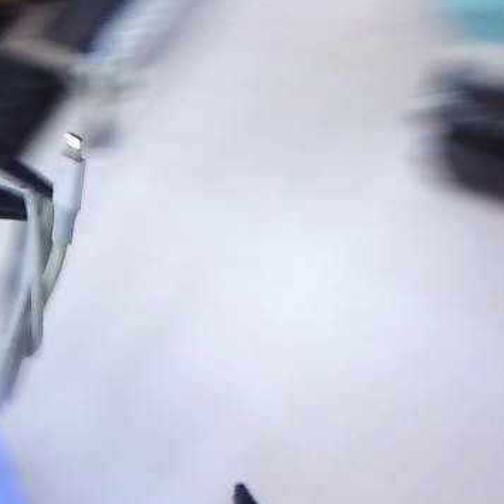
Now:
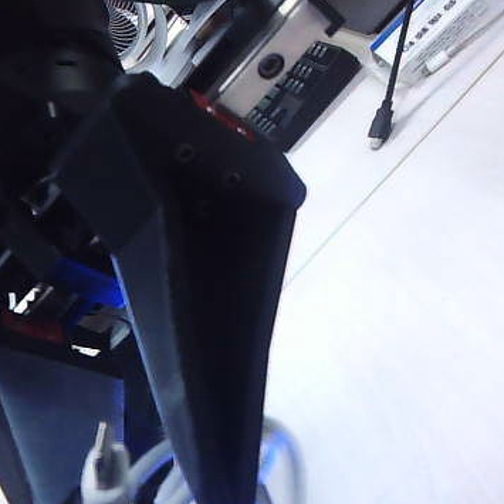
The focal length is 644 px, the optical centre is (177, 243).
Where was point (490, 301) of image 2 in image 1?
[178, 281]
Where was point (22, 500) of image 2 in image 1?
moved
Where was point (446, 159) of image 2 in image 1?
[140, 161]
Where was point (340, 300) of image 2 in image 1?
[59, 303]
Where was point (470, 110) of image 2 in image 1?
[157, 116]
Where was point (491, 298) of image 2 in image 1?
[179, 278]
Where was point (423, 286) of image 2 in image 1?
[127, 277]
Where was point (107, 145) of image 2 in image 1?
moved
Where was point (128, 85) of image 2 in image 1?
moved
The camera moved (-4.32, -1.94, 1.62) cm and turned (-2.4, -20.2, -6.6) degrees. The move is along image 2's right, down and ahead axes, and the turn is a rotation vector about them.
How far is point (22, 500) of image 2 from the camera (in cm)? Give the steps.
In image 1: it moved, so can't triangulate
Estimated depth ≈ 13.7 cm
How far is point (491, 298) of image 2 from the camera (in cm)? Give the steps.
In image 1: (179, 278)
Lens distortion: small
Without the rotation = (179, 278) rotated by (2.4, 20.2, 6.6) degrees = (413, 266)
Parallax in x = 413 - 491 = -78 px
Pixels from centre = 413 - 177 = 236 px
Depth = (focal length × move right - pixels from centre × move ahead) / parallax = (644 × (-4.32) - 236 × 1.62) / (-78) = (-2782.08 - 382.32) / (-78) = -3164.4 / (-78) = 40.6 cm
